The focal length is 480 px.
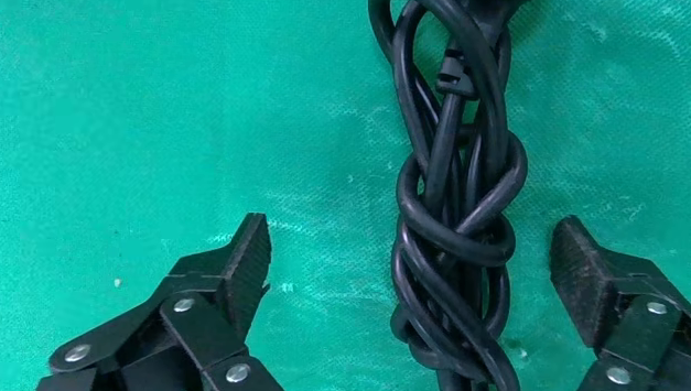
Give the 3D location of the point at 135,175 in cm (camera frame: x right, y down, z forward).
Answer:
(-8.0, -0.7, 19.0)

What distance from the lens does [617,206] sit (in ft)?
0.461

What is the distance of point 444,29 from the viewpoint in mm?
147

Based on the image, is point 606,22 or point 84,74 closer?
point 606,22

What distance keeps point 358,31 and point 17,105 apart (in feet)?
0.475

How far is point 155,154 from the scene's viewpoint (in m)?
0.186

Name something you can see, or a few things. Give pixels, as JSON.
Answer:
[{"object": "data cable", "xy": [456, 237]}]

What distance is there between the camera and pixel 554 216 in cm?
14.7

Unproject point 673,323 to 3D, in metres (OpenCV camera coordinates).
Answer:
(0.069, 0.027, 0.095)

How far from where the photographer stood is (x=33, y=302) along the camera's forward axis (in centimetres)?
21.7

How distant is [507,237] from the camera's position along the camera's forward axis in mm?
137

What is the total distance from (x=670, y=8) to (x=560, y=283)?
0.279ft

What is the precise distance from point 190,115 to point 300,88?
0.144ft

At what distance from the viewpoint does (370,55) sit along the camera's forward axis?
0.155 metres

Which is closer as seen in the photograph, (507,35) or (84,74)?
(507,35)

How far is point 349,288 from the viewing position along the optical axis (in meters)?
0.170

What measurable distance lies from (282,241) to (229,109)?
5.0 cm
